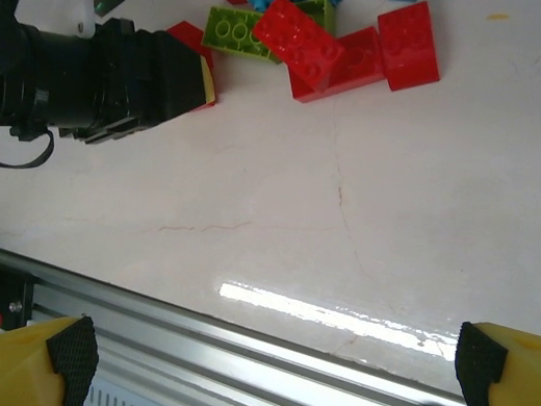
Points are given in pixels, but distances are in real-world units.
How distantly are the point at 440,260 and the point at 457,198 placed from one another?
0.042 metres

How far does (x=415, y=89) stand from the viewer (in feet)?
0.892

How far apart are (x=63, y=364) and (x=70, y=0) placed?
0.240 m

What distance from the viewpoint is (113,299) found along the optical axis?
1.321ft

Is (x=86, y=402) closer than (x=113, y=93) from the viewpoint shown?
No

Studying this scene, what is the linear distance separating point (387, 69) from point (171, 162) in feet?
0.660

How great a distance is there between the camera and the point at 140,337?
1.272 ft

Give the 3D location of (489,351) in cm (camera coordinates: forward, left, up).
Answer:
(8.1, -4.3, -2.9)

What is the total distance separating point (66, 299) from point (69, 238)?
0.214ft

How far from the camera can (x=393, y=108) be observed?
27.9cm

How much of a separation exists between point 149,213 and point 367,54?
0.235 metres

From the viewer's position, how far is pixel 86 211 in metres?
0.415

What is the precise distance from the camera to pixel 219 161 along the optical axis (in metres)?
0.343

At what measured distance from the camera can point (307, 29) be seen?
258 mm

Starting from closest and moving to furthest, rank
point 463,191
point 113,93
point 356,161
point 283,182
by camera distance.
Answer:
point 113,93
point 463,191
point 356,161
point 283,182

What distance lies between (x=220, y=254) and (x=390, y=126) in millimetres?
170

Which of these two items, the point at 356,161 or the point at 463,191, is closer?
the point at 463,191

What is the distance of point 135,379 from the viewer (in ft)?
1.288

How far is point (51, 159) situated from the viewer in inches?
17.23

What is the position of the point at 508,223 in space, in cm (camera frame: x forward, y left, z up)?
(25.1, -14.7, -1.2)

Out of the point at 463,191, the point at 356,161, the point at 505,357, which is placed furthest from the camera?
the point at 356,161

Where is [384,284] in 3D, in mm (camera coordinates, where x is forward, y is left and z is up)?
(286, -79, -57)

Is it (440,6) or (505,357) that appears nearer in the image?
(505,357)
